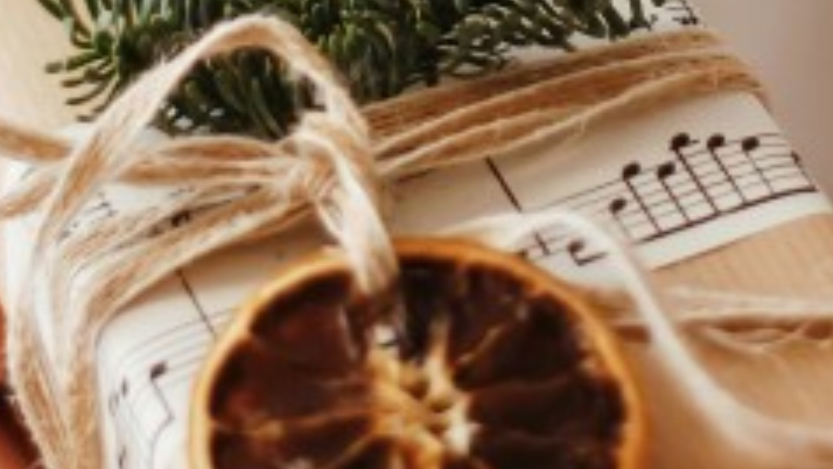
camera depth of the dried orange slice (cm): 42.5
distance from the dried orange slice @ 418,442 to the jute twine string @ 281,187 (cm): 4.2
